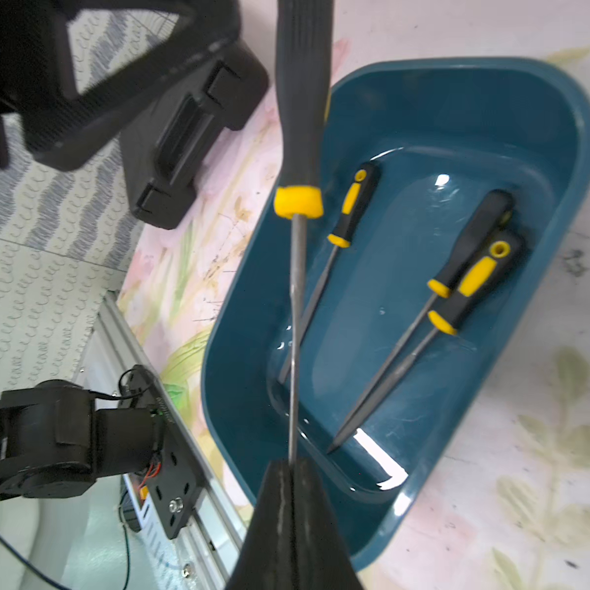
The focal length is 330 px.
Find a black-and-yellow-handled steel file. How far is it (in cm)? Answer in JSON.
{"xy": [493, 261], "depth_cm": 17.5}
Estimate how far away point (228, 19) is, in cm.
10.7
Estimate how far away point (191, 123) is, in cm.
39.5
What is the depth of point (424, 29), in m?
0.257
